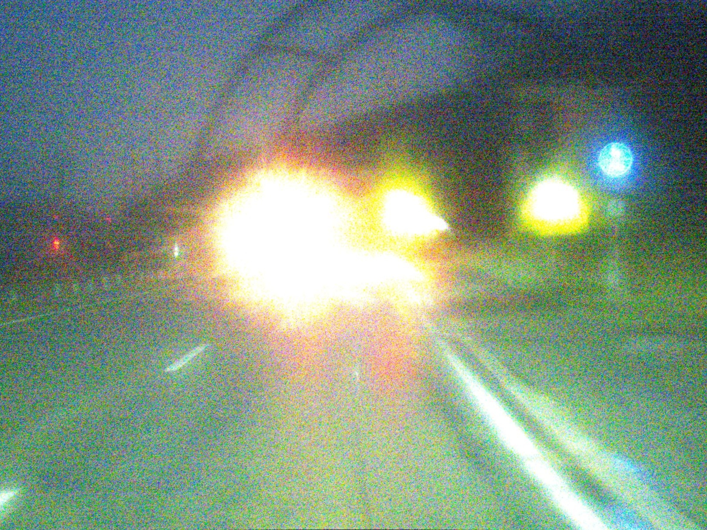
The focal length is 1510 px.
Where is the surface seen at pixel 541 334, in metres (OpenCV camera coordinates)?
(4.49, 1.64, 36.10)

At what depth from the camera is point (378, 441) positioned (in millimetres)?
12147

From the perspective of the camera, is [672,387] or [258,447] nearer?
[258,447]

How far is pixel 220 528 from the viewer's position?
831 cm

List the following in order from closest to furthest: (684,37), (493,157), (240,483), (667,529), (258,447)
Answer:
(667,529) < (240,483) < (258,447) < (684,37) < (493,157)

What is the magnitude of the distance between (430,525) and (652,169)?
67.3 ft

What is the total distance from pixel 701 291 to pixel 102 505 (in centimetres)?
2013

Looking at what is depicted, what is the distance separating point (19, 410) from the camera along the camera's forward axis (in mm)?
14027

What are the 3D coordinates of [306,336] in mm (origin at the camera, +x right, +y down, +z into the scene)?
(-808, 1232, 26202)

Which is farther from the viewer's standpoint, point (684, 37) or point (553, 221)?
point (553, 221)

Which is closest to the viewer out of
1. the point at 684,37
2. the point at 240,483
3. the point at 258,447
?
the point at 240,483

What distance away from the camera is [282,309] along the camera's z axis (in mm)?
26114

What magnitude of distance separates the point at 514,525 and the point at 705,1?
67.6 ft

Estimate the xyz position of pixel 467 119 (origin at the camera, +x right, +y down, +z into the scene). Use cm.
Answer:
(272, -346, 3611)

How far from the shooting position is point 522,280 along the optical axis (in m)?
36.2

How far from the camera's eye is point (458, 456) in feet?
37.4

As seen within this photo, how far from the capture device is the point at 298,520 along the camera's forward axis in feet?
28.3

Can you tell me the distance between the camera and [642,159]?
91.7 feet

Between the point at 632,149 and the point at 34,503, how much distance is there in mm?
20681

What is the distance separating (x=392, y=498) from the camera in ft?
30.5

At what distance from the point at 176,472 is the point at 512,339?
26405mm

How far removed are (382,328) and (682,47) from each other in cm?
763

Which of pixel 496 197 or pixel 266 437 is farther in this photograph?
pixel 496 197
